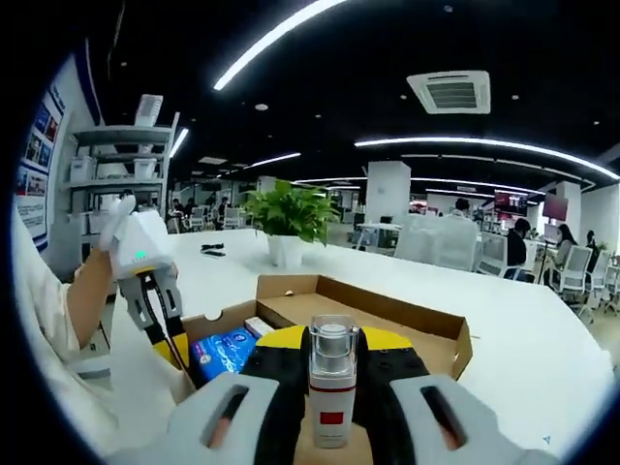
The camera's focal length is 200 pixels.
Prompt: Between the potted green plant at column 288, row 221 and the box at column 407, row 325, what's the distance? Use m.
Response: about 0.550 metres

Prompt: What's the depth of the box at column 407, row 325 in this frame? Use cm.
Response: about 30.4 centimetres

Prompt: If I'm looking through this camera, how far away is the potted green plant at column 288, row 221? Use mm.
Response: about 735 millimetres

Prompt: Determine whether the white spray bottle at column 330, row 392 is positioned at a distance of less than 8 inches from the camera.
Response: yes

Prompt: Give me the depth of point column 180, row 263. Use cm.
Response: about 66.8 centimetres

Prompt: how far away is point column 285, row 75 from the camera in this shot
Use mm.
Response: about 1994 millimetres

